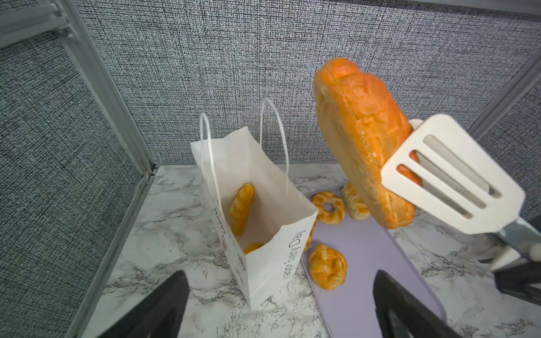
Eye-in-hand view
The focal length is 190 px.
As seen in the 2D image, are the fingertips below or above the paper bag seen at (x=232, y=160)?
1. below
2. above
1. below

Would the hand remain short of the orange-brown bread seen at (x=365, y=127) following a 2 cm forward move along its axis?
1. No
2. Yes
2. Yes

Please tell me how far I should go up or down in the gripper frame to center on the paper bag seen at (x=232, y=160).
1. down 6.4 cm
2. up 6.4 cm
1. down 6.4 cm

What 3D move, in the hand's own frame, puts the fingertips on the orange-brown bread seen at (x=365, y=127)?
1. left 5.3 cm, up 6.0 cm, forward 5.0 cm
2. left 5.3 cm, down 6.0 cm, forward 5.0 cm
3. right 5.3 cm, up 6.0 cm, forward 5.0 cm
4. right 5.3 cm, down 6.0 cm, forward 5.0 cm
3. right 5.3 cm, up 6.0 cm, forward 5.0 cm

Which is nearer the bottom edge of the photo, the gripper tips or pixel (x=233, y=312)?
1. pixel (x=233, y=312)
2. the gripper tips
1. pixel (x=233, y=312)

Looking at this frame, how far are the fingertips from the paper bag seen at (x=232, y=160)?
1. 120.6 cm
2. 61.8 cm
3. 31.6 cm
3. 31.6 cm

